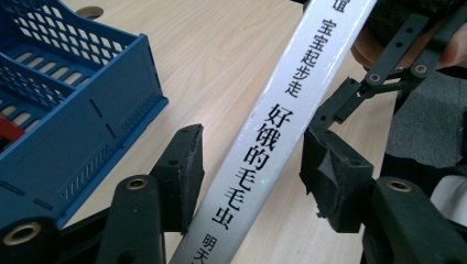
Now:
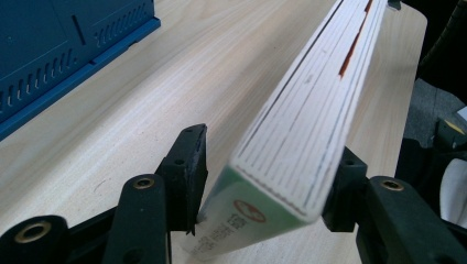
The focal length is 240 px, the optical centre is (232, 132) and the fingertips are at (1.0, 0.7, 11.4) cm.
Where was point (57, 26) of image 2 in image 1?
[97, 135]
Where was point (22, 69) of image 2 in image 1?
[79, 169]
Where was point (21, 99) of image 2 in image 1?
[79, 188]
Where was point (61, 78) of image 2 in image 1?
[102, 165]
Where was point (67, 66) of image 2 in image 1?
[105, 156]
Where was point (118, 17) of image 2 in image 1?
[136, 110]
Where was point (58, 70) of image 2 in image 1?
[100, 161]
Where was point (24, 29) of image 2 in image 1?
[79, 145]
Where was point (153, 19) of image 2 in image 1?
[162, 98]
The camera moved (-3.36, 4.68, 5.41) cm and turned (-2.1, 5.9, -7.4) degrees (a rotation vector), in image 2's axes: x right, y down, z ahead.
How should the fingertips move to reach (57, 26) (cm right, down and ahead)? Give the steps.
In image 1: (97, 135)
Lens distortion: small
Corrected for the turn = (97, 135) rotated by (2.1, -5.9, 7.4) degrees = (64, 106)
Disparity in y = 106 - 26 = 80 px
Pixels from centre = 106 - 132 = -26 px
Depth = (focal length * move down - pixels from centre * move ahead) / disparity = (240 * 4.68 - (-26) * 5.41) / 80 = (1123.2 - (-140.66)) / 80 = 1263.86 / 80 = 15.8 cm
Right of the camera ≈ -11.7 cm
Down from the camera ≈ -7.0 cm
From the fingertips = (right, down, depth) - fingertips = (-11.7, -7.0, 15.8) - (1.0, 0.7, 11.4) = (-12.7, -7.7, 4.4) cm
Would the fingertips close on that exact spot? no
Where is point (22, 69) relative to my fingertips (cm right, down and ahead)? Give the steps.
In image 1: (79, 169)
Lens distortion: small
Corrected for the turn = (79, 169) rotated by (2.1, -5.9, 7.4) degrees = (39, 139)
Disparity in y = 139 - 69 = 70 px
Pixels from centre = 139 - 132 = 7 px
Depth = (focal length * move down - pixels from centre * move ahead) / disparity = (240 * 4.68 - 7 * 5.41) / 70 = (1123.2 - 37.87) / 70 = 1085.33 / 70 = 15.5 cm
Right of the camera = (x - centre x) * depth / focal length = (22 - 232) * 15.5 / 240 = -13.6 cm
Down from the camera = (y - centre y) * depth / focal length = (69 - 132) * 15.5 / 240 = -4.1 cm
From the fingertips = (right, down, depth) - fingertips = (-13.6, -4.1, 15.5) - (1.0, 0.7, 11.4) = (-14.6, -4.8, 4.1) cm
Would the fingertips close on that exact spot? no
